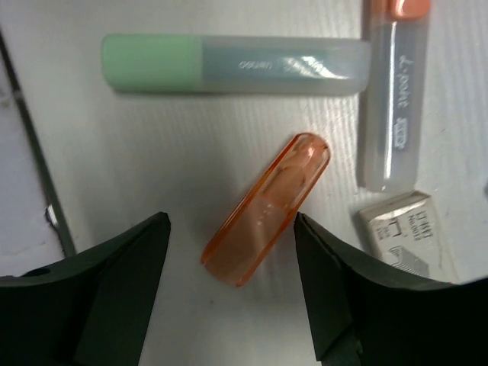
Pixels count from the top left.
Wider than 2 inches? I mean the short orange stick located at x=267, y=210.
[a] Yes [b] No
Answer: [b]
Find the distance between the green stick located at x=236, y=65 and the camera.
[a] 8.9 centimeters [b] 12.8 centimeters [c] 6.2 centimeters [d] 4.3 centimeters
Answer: [b]
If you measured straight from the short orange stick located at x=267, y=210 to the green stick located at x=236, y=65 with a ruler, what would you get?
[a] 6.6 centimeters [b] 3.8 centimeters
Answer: [a]
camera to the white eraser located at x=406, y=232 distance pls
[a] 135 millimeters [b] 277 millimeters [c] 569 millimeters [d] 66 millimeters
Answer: [a]
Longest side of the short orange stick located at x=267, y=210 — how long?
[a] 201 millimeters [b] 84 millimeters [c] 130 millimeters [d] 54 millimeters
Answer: [b]
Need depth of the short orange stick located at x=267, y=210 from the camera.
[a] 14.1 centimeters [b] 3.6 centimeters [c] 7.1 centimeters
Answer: [a]
